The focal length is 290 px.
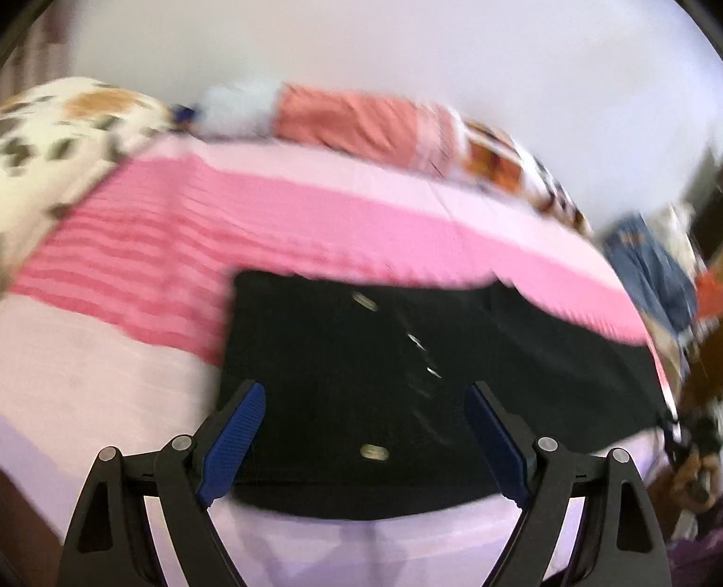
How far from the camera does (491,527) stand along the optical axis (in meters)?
0.150

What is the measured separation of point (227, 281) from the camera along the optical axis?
0.779ft

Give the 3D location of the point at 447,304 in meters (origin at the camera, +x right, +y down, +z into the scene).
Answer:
(0.082, 0.010, 0.267)

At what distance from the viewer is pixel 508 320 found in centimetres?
28.7

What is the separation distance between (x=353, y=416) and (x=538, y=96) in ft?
2.626

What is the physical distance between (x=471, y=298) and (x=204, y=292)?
0.259 m

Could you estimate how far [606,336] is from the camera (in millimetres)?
352

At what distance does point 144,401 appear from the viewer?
0.487 feet

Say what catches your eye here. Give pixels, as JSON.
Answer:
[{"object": "floral pillow", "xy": [57, 127]}]

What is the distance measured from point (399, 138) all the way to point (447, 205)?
15.6cm

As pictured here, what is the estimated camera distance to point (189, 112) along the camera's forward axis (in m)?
0.388

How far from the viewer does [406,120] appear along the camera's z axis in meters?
0.478

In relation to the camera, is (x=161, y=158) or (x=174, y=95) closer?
(x=161, y=158)

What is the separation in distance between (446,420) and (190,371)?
0.189 metres

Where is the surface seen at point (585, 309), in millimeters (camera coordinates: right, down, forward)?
(402, 26, 404)

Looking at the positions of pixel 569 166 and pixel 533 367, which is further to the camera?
pixel 569 166

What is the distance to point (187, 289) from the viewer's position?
0.206 meters

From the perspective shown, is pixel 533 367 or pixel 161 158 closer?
pixel 533 367
